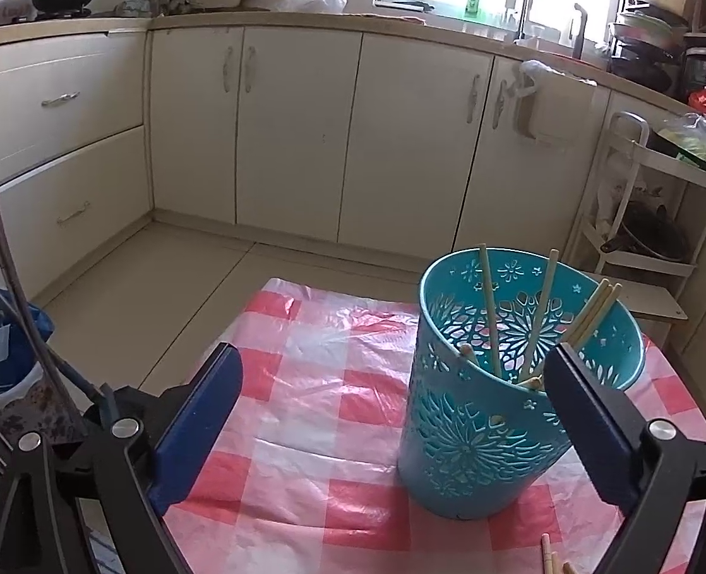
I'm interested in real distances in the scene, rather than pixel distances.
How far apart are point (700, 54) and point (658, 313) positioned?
1110mm

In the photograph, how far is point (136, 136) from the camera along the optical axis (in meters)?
1.132

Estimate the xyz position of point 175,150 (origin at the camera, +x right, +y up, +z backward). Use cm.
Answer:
(-63.5, 45.4, -120.4)

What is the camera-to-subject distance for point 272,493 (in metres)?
0.240

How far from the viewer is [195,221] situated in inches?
53.25

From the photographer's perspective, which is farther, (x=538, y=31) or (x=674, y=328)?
(x=538, y=31)

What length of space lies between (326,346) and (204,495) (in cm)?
18.5

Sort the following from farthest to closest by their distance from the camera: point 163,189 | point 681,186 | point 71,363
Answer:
point 163,189 → point 681,186 → point 71,363

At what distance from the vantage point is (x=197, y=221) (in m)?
1.350

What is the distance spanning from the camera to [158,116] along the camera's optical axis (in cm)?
114.3

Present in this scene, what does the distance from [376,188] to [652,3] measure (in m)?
1.307

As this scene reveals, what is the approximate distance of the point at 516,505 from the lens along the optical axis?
244 mm

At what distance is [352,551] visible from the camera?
211 millimetres

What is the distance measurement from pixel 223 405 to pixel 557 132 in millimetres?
1034

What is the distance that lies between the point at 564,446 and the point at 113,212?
1.378 metres

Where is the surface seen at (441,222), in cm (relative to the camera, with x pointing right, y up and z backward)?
(27.4, 19.7, -117.3)

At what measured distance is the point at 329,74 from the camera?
987 mm

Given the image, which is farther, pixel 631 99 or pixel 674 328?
pixel 674 328

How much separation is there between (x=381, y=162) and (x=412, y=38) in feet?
1.233

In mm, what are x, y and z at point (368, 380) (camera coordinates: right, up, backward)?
(13, -84, -342)

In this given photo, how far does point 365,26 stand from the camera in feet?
2.935

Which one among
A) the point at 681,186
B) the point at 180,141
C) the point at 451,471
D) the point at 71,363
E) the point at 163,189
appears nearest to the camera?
the point at 451,471

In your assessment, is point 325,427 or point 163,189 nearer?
point 325,427
